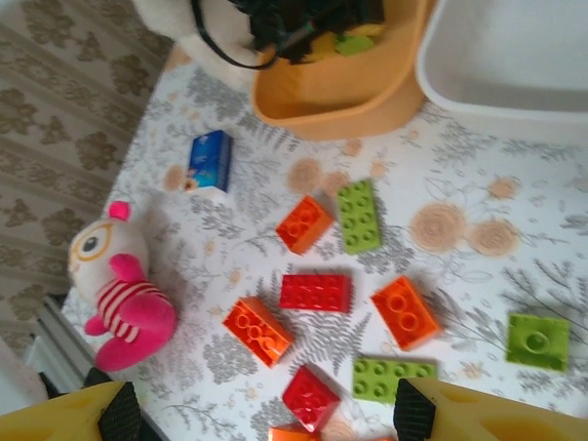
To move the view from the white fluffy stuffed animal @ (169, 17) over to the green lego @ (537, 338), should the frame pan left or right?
right
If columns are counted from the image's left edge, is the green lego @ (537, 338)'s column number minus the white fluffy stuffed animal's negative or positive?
positive
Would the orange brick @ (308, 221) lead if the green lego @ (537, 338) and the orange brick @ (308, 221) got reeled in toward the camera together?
no
